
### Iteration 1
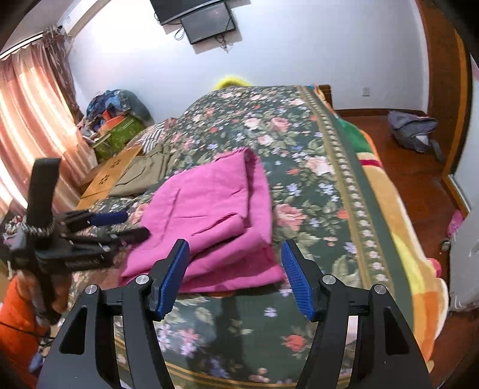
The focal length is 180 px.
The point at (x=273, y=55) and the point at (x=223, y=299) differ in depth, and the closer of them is the point at (x=223, y=299).

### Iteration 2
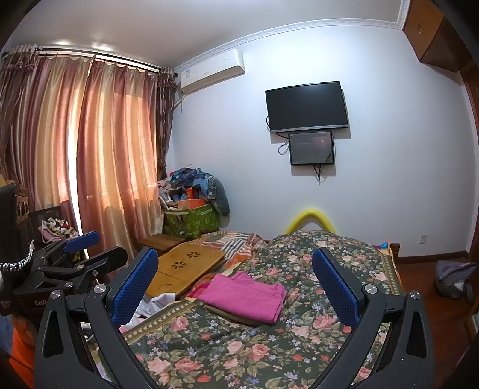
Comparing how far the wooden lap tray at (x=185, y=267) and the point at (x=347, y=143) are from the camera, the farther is the point at (x=347, y=143).
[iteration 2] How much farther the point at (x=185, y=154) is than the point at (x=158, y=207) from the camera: 35.5cm.
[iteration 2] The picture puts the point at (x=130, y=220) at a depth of 163.2cm.
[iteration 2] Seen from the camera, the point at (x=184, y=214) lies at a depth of 177.0cm.
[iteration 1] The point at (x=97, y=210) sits 42.5cm from the camera.
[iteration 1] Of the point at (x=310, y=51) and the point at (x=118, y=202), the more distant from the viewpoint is the point at (x=310, y=51).
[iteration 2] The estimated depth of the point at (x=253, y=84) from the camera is 166.3cm.
